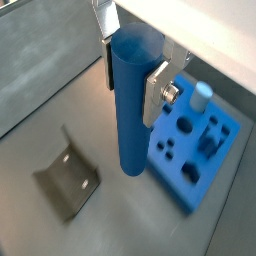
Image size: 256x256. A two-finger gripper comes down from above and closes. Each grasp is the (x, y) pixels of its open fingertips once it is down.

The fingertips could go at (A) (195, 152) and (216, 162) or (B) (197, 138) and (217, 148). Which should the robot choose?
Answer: B

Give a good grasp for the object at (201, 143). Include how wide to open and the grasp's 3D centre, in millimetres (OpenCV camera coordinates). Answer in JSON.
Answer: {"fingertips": [[197, 136], [218, 148]], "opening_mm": 50, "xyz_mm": [193, 26, 364]}

